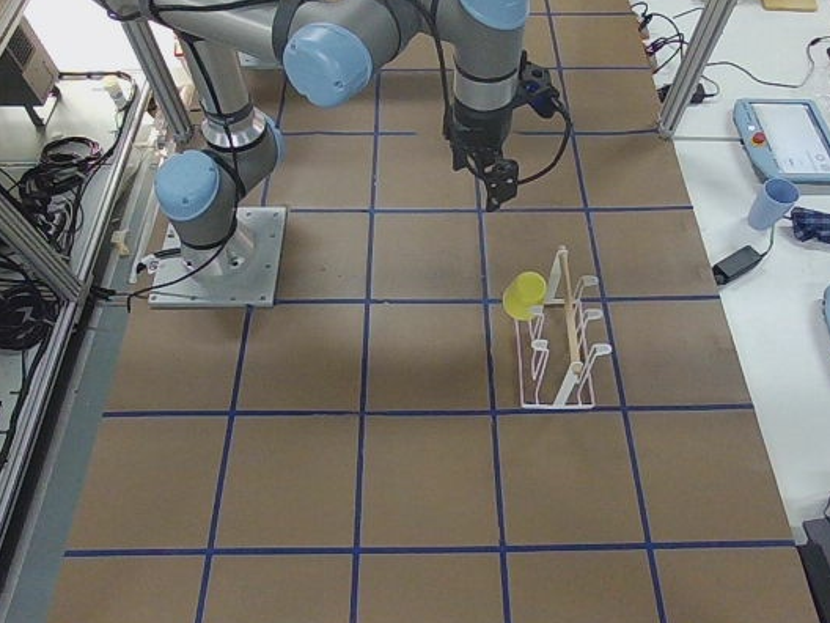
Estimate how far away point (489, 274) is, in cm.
121.2
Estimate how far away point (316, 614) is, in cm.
90.0
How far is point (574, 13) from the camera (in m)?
1.660
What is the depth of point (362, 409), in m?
1.063
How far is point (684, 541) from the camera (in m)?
0.947
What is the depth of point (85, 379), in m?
1.984
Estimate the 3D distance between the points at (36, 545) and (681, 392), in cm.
182.5
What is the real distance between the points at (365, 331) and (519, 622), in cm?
57.7
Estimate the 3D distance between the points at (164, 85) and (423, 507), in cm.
105.4
